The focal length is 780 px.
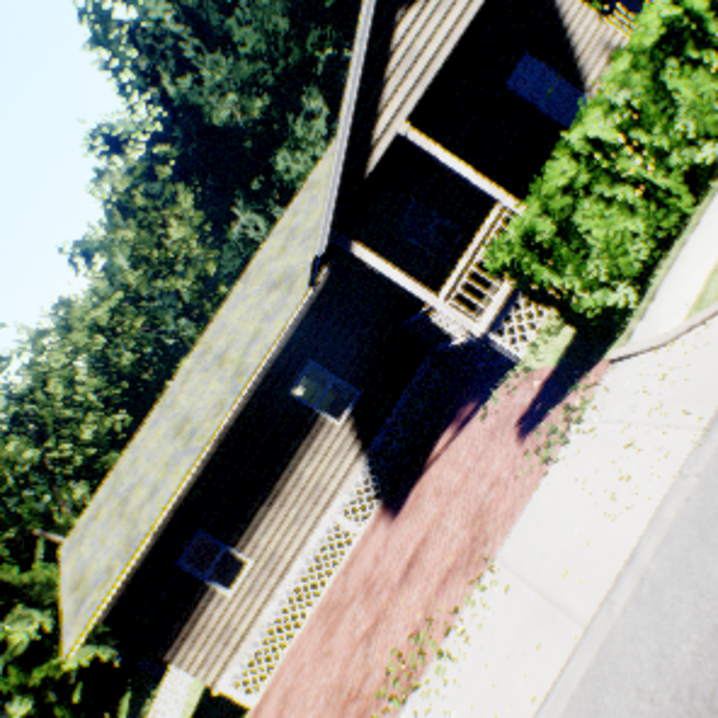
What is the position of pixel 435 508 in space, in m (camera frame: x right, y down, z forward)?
(1.47, 2.83, 14.52)

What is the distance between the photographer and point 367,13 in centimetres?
1473

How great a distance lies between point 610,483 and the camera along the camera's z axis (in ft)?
26.6

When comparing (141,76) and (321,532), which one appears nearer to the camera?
(321,532)

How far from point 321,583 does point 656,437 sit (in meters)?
14.8

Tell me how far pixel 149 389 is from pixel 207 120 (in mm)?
23301

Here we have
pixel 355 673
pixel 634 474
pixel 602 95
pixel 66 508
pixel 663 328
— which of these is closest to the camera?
pixel 634 474

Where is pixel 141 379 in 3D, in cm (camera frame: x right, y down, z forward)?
(-1620, 164, 5962)

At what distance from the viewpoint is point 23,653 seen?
40400 millimetres

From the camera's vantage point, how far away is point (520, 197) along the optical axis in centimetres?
2050

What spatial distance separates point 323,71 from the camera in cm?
5019

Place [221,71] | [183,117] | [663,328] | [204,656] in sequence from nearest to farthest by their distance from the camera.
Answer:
[663,328] < [204,656] < [221,71] < [183,117]

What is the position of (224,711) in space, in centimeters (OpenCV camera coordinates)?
(-395, 1054, 2313)

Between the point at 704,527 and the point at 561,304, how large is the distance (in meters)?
5.46

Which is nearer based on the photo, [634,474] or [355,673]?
[634,474]

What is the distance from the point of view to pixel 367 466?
19.9 metres

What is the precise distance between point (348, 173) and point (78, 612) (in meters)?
12.2

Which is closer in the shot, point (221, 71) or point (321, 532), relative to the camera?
point (321, 532)

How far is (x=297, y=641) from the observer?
19.2 m

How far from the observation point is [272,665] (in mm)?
20314

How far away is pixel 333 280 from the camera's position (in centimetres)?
1998

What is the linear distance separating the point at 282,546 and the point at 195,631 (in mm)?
2928

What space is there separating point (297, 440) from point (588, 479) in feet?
38.7
